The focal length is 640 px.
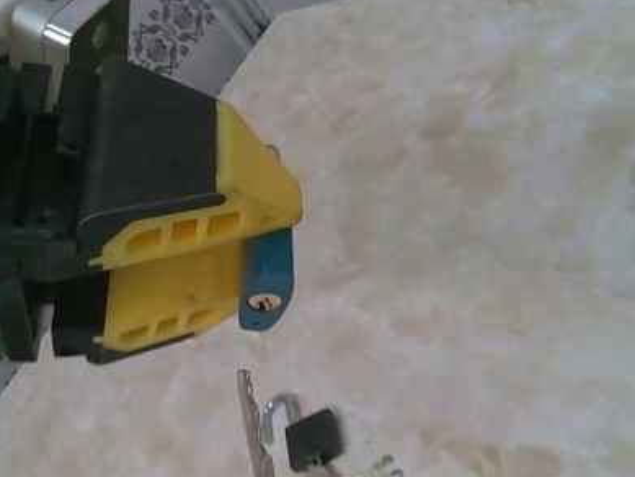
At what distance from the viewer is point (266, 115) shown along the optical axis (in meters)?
0.68

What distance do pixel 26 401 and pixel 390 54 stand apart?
476mm

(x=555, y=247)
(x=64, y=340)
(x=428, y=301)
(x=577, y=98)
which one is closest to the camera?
(x=64, y=340)

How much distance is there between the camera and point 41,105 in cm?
17.5

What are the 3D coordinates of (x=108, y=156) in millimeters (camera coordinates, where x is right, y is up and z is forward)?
(-54, 21, 164)

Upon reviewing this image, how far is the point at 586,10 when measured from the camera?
495mm

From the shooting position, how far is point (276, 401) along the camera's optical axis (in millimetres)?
414

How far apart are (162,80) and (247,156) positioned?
0.110ft

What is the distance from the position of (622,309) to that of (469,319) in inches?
3.19

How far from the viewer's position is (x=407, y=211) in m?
0.47

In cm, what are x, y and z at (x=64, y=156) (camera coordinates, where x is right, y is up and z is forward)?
(-6.8, 2.2, 16.9)

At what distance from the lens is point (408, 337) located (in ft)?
1.29

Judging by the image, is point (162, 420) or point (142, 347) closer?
point (142, 347)

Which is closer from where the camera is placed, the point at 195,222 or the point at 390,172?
the point at 195,222

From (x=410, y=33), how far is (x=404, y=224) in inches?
9.49

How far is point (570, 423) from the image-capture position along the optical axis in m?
0.31

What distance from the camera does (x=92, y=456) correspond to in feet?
1.60
